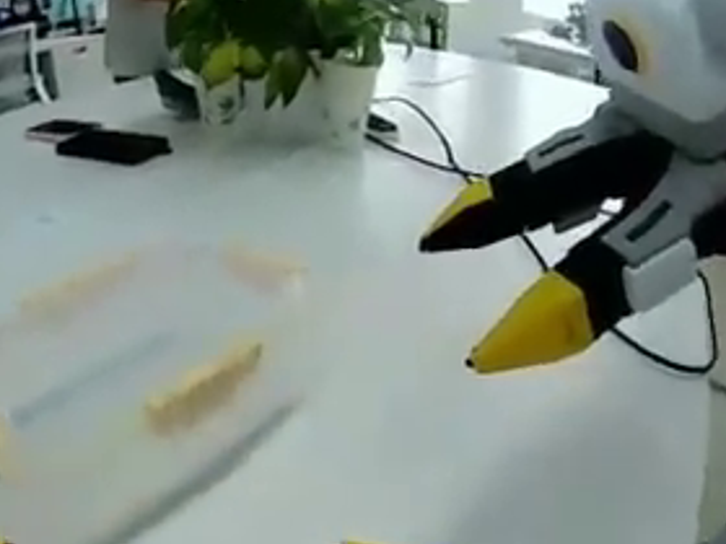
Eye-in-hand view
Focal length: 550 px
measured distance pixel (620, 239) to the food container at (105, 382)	28.2 centimetres
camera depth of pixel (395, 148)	72.2 centimetres
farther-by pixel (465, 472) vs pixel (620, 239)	7.7 centimetres
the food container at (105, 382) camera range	29.3 centimetres
